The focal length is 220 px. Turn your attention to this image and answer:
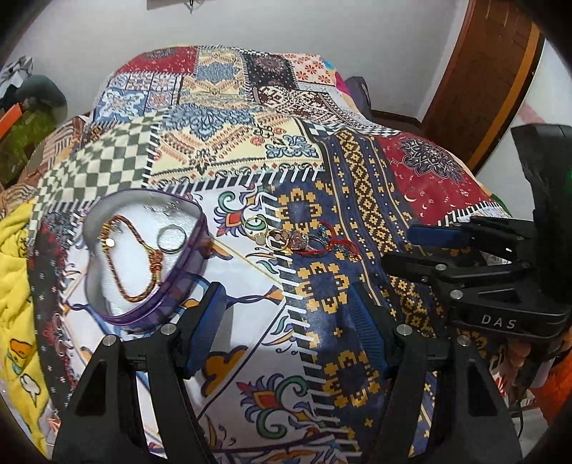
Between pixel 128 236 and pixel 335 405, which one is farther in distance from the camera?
pixel 128 236

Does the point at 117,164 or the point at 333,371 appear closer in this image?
the point at 333,371

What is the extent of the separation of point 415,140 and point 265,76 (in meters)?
0.43

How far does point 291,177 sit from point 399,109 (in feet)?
6.82

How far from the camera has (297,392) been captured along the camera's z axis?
107 millimetres

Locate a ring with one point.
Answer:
(172, 238)

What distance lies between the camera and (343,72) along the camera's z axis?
4.102 feet

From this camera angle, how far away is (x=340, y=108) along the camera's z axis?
0.50 m

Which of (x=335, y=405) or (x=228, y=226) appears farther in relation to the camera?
(x=228, y=226)

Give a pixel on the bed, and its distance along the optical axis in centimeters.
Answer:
(358, 186), 21.4 centimeters

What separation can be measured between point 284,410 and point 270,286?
0.09 meters

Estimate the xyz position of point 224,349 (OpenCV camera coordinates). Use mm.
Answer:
(-38, 73, 116)

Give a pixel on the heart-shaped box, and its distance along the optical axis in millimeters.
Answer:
(143, 257), 120 millimeters

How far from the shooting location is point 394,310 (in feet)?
0.49

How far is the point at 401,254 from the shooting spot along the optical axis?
0.14 m

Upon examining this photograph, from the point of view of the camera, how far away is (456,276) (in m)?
0.09

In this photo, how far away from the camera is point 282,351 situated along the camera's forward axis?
124 millimetres

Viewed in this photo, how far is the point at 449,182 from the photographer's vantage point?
0.677 feet

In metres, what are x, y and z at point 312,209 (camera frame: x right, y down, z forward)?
(0.022, -0.018, 0.193)

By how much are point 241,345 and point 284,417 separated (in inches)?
2.08
